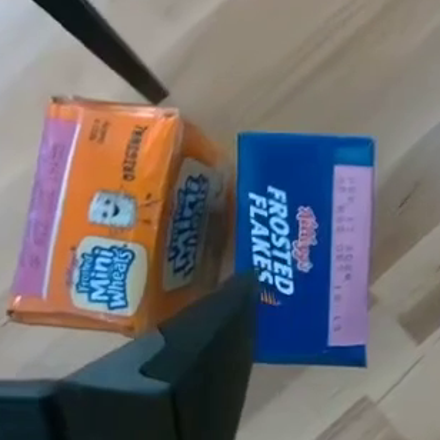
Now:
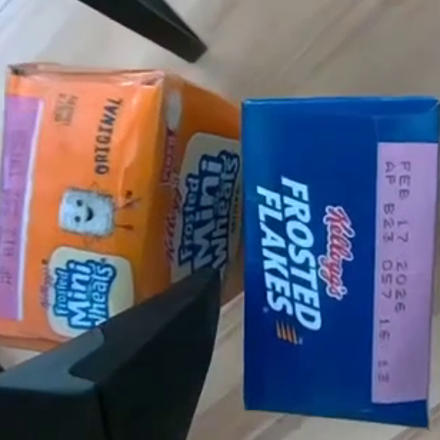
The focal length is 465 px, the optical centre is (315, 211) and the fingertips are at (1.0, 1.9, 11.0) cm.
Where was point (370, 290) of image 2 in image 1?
[328, 265]
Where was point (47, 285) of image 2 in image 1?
[73, 267]
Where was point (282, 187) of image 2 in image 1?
[267, 193]
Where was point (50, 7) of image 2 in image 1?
[21, 46]
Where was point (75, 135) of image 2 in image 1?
[106, 150]
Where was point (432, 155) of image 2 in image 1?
[368, 174]
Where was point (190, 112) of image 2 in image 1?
[186, 141]
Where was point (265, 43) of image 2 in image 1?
[219, 92]
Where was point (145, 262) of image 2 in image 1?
[156, 249]
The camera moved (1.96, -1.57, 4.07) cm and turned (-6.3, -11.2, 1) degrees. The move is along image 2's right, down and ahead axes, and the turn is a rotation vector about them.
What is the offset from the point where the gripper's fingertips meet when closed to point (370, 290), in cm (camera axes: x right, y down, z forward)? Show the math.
Same point in image 1: (328, 265)
Lens distortion: small
Without the rotation = (328, 265) rotated by (6.3, 11.2, -1) degrees = (421, 213)
Disparity in y = 213 - 290 = -77 px
Pixels from centre = 213 - 211 = 2 px
Depth = (focal length * move down - pixels from centre * move ahead) / disparity = (465 * (-1.57) - 2 * 4.07) / (-77) = (-730.05 - 8.14) / (-77) = -738.19 / (-77) = 9.6 cm
Right of the camera = (x - centre x) * depth / focal length = (370 - 315) * 9.6 / 465 = 1.1 cm
Down from the camera = (y - centre y) * depth / focal length = (290 - 211) * 9.6 / 465 = 1.6 cm
From the fingertips = (right, down, depth) - fingertips = (1.1, 1.6, 9.6) - (1.0, 1.9, 11.0) = (0.1, -0.3, -1.4) cm
Would the fingertips close on that exact spot? yes
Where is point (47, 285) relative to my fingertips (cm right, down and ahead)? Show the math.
Same point in image 1: (73, 267)
Lens distortion: small
Without the rotation = (73, 267) rotated by (6.3, 11.2, -1) degrees = (181, 216)
Disparity in x = 181 - 47 = 134 px
Pixels from centre = 181 - 315 = -134 px
Depth = (focal length * move right - pixels from centre * move ahead) / disparity = (465 * 1.96 - (-134) * 4.07) / 134 = (911.4 - (-545.38)) / 134 = 1456.78 / 134 = 10.9 cm
Right of the camera = (x - centre x) * depth / focal length = (47 - 315) * 10.9 / 465 = -6.3 cm
Down from the camera = (y - centre y) * depth / focal length = (285 - 211) * 10.9 / 465 = 1.7 cm
From the fingertips = (right, down, depth) - fingertips = (-6.3, 1.7, 10.9) - (1.0, 1.9, 11.0) = (-7.3, -0.2, -0.1) cm
Would the fingertips close on that exact spot? no
